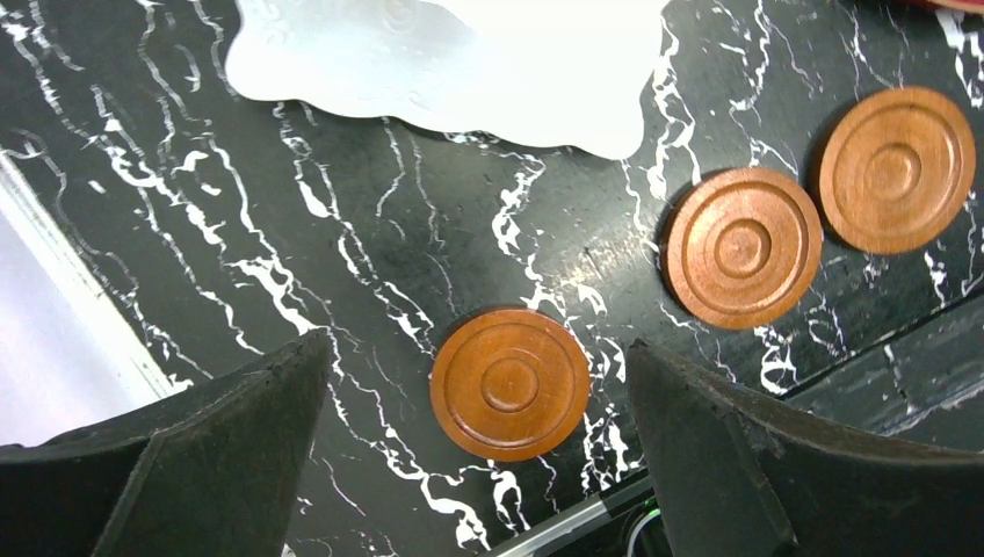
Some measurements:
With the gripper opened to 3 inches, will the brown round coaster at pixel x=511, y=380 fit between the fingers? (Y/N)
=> N
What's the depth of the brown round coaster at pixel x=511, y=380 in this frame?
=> 13.6 inches
